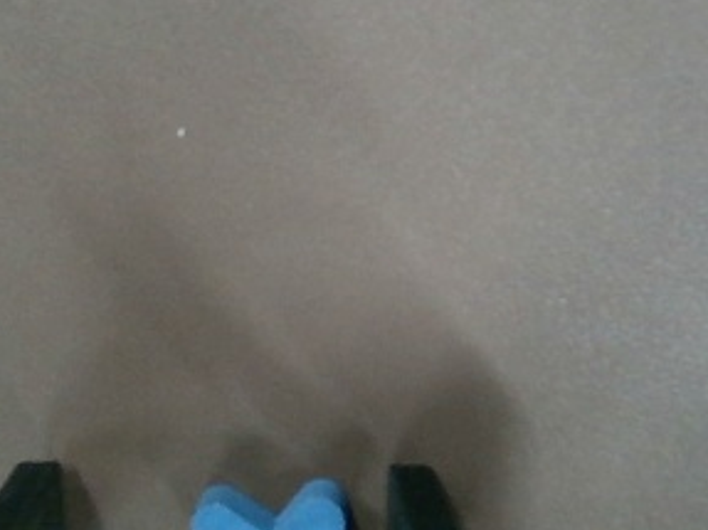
Along the viewing direction, how far away is pixel (432, 156)?
[A] 14.1 centimeters
[B] 8.3 centimeters
Answer:
[A] 14.1 centimeters
How far away does pixel (640, 13) sit from the point where this was shot?
[A] 13.7 centimeters
[B] 9.5 centimeters
Answer:
[A] 13.7 centimeters
Depth estimate for pixel (257, 109), please.
[A] 23.4 centimeters
[B] 14.0 centimeters
[C] 8.4 centimeters
[D] 5.1 centimeters
Answer:
[B] 14.0 centimeters
How far apart, point to point, are pixel (531, 208) and pixel (432, 156)?
Answer:
1.6 centimeters
Please tell me the depth of pixel (635, 247) as seen from the camera.
[A] 7.9 centimeters
[B] 14.4 centimeters
[C] 26.1 centimeters
Answer:
[B] 14.4 centimeters
I want to know how far pixel (267, 20) is from the camera.
[A] 13.8 centimeters
[B] 28.5 centimeters
Answer:
[A] 13.8 centimeters
